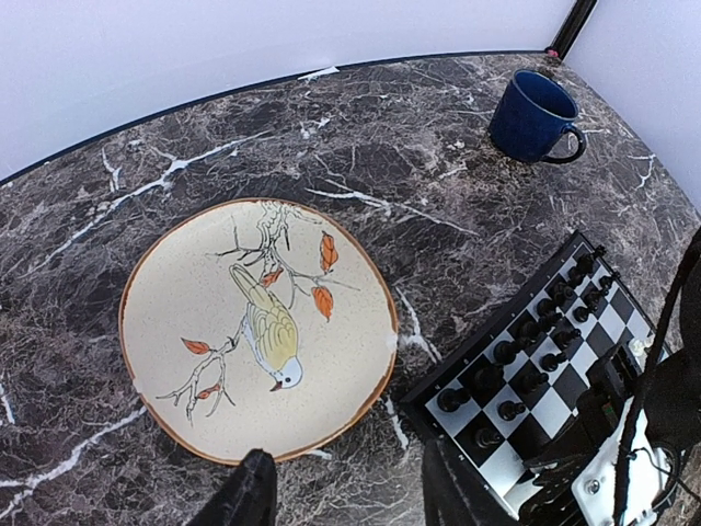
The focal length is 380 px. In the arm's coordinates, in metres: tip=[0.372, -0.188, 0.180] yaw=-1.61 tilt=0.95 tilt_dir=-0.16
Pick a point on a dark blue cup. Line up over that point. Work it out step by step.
Dark blue cup: pixel (537, 112)
Going straight down, the gripper lands at: (309, 462)
Gap right in the picture ≈ 0.225 m
Gap up in the picture ≈ 0.313 m
Picture right, in the arm's axes = (cos(yaw), sin(yaw)) = (cos(-1.61), sin(-1.61)) = (-0.039, -0.999)
Picture up, in the arm's axes = (-sin(yaw), cos(yaw)) = (0.999, -0.039)
Move = gap right × picture right + gap up × picture up = 0.225 × (-0.039, -0.999) + 0.313 × (0.999, -0.039) = (0.304, -0.237) m
Goal = tip + move = (0.372, -0.188) + (0.304, -0.237) = (0.676, -0.425) m
Distance to move = √(0.304² + (-0.237)²) = 0.385 m
Lined up before the move (within 0.02 m)? 0.385 ≥ 0.02, so no
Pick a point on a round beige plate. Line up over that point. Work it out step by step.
Round beige plate: pixel (259, 317)
Going straight down, the gripper lands at: (309, 462)
Gap right in the picture ≈ -0.040 m
Gap up in the picture ≈ 0.103 m
Picture right, in the arm's axes = (cos(yaw), sin(yaw)) = (cos(-1.61), sin(-1.61)) = (-0.039, -0.999)
Picture up, in the arm's axes = (-sin(yaw), cos(yaw)) = (0.999, -0.039)
Move = gap right × picture right + gap up × picture up = -0.040 × (-0.039, -0.999) + 0.103 × (0.999, -0.039) = (0.104, 0.036) m
Goal = tip + move = (0.372, -0.188) + (0.104, 0.036) = (0.476, -0.152) m
Distance to move = √(0.104² + 0.036²) = 0.110 m
Lined up before the move (within 0.02 m)? 0.110 ≥ 0.02, so no
